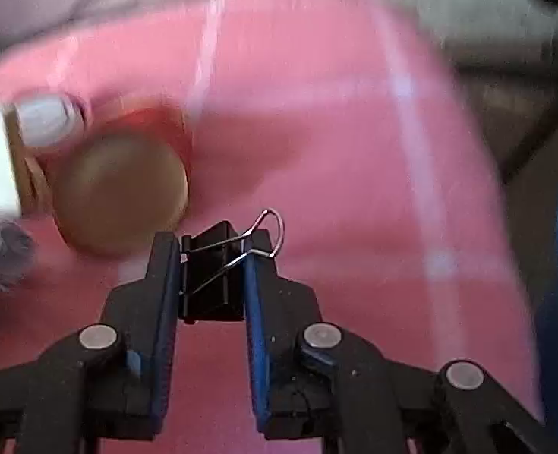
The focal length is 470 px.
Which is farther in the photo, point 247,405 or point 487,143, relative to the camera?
point 487,143

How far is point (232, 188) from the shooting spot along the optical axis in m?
0.18

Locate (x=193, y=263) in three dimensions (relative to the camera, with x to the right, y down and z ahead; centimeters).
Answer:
(-2.2, 0.9, 11.8)

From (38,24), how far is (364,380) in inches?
54.55

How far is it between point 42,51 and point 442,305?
0.32 metres

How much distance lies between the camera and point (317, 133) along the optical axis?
0.20 meters

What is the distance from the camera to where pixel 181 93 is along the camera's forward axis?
9.34 inches

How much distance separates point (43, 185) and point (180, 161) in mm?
78

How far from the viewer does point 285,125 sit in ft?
0.67

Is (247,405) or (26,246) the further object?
(26,246)

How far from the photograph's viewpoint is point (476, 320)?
0.436 feet

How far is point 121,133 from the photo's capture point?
0.481 ft

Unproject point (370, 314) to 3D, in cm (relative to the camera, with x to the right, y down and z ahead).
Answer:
(2.8, 2.7, 13.8)

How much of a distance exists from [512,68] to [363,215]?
0.88 m

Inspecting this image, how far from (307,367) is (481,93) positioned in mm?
1079

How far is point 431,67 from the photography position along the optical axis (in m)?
0.23

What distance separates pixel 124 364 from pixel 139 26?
274 mm

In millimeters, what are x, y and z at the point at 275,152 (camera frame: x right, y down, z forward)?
(-1, -31, 193)

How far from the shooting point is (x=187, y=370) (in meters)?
0.13

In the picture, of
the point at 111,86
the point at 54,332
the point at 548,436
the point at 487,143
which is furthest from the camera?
the point at 487,143

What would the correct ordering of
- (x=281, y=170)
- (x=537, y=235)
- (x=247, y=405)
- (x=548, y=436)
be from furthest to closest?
(x=537, y=235) > (x=281, y=170) > (x=247, y=405) > (x=548, y=436)

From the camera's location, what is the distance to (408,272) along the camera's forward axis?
5.71 inches

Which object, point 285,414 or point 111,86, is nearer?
point 285,414
